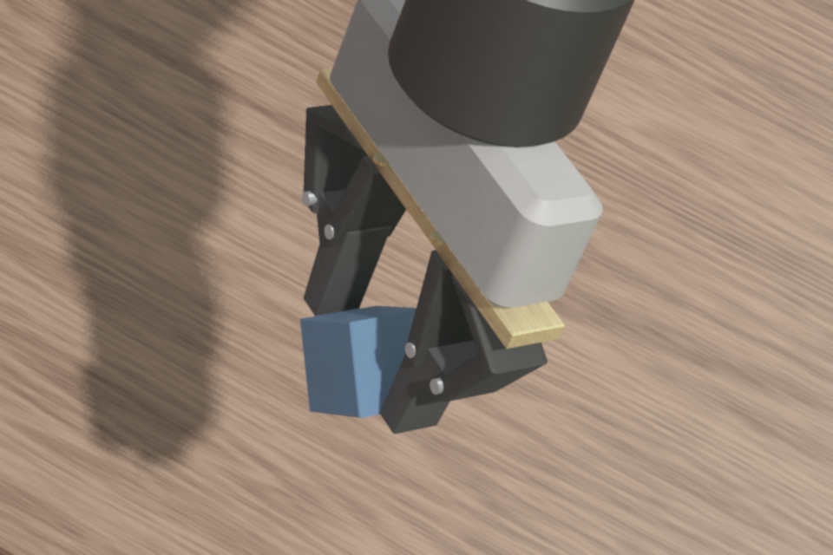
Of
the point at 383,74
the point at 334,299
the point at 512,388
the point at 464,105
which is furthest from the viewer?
the point at 512,388

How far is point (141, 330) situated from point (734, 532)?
0.820 ft

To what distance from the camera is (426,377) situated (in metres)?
0.756

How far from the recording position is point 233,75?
1.070 m

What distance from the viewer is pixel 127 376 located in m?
1.038

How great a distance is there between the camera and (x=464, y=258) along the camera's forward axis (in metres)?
0.721

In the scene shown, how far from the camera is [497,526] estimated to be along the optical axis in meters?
1.022

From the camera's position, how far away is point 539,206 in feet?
2.283

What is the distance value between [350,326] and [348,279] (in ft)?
0.086

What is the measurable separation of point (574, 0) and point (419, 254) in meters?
0.382

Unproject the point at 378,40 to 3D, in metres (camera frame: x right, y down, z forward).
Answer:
(-0.011, -0.068, 0.742)

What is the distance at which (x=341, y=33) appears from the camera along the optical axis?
1075 millimetres

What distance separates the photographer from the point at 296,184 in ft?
3.472

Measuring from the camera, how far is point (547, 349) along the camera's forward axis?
1041 millimetres

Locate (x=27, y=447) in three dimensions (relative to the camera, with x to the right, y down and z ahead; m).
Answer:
(-0.155, 0.067, 1.030)

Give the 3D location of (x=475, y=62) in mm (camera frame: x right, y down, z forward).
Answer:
(16, -57, 688)

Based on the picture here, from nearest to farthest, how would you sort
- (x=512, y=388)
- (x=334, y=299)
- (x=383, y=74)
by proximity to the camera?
1. (x=383, y=74)
2. (x=334, y=299)
3. (x=512, y=388)

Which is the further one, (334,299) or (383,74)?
(334,299)

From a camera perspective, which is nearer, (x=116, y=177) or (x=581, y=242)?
(x=581, y=242)

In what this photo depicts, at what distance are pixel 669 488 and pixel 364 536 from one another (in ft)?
0.402

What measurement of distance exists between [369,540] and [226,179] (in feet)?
0.524

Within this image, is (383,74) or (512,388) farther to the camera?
(512,388)

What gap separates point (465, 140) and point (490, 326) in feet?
0.174
